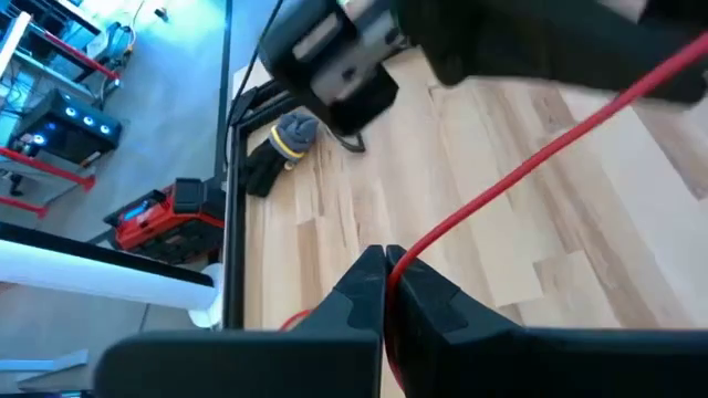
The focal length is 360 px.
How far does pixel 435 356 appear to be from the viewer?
6.1 centimetres

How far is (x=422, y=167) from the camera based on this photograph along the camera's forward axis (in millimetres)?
438

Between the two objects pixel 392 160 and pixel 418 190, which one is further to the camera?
pixel 392 160

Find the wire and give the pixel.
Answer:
[535, 159]

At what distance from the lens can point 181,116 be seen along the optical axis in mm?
2700

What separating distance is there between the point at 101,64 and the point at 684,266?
15.781ft

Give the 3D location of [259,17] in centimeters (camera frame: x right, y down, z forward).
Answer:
(-74.2, -141.6, 272.5)

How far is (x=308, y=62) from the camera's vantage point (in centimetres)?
12.2

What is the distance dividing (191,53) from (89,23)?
189.1 cm

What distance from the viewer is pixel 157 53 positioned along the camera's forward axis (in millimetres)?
3475

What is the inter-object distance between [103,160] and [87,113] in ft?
1.34

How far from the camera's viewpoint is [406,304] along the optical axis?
0.08m

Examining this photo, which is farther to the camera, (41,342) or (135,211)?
(41,342)

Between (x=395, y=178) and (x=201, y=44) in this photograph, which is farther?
(x=201, y=44)

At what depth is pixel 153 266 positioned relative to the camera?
1.48m

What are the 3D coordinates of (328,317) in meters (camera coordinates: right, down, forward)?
(-0.005, 0.020, 0.063)

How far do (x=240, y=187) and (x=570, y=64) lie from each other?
1.781 feet

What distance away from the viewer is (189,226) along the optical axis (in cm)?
157.6
